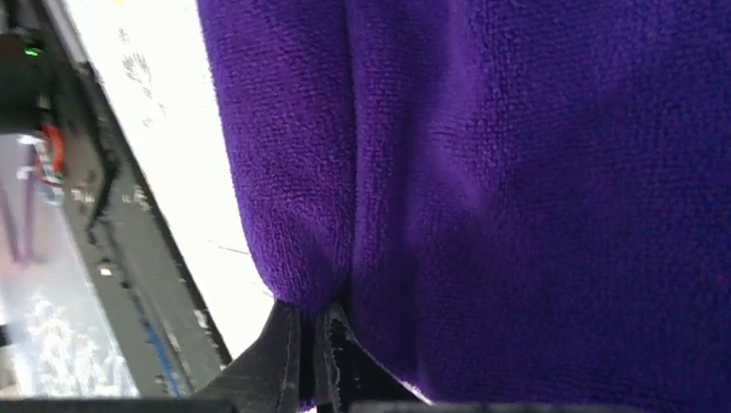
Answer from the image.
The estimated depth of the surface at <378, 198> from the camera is 135 mm.
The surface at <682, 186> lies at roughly 102 mm from the camera.
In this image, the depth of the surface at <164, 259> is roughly 267 mm.
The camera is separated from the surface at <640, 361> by 107 mm.
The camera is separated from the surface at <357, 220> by 136 mm.
